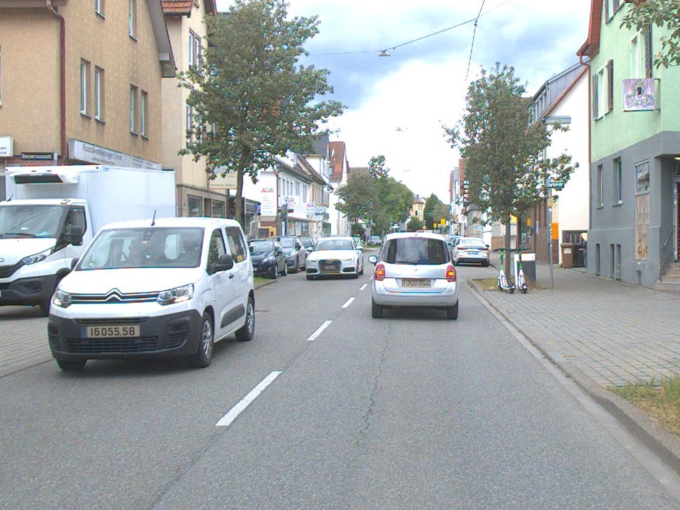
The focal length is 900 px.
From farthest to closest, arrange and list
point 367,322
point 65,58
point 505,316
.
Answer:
point 65,58 → point 505,316 → point 367,322

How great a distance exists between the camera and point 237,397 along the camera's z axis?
28.8 feet

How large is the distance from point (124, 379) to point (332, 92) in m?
18.9

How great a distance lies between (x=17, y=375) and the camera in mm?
10949

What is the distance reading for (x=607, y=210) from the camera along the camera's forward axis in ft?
99.8

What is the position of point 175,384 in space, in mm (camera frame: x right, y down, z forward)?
(-1758, 1324, 9836)

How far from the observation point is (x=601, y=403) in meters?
8.51

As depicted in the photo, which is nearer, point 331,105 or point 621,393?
point 621,393

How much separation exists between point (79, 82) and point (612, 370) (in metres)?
19.3

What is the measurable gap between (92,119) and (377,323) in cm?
1381

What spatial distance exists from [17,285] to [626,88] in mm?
15557

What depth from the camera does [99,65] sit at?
26.9 meters

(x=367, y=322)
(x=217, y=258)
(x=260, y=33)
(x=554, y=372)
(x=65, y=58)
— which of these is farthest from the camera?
(x=260, y=33)

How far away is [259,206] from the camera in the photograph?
5235 centimetres

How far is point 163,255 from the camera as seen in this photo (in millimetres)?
13727

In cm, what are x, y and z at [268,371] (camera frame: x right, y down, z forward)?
(-82, 128, 1051)

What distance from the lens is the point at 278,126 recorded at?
2830 cm

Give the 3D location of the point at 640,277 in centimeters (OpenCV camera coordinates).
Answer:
(870, 62, 2564)

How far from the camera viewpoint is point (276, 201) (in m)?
60.1

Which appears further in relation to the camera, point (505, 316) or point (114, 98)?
point (114, 98)

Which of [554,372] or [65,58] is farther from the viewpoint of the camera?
[65,58]

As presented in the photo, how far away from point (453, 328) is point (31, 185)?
9.68m

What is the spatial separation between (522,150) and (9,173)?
14801 millimetres
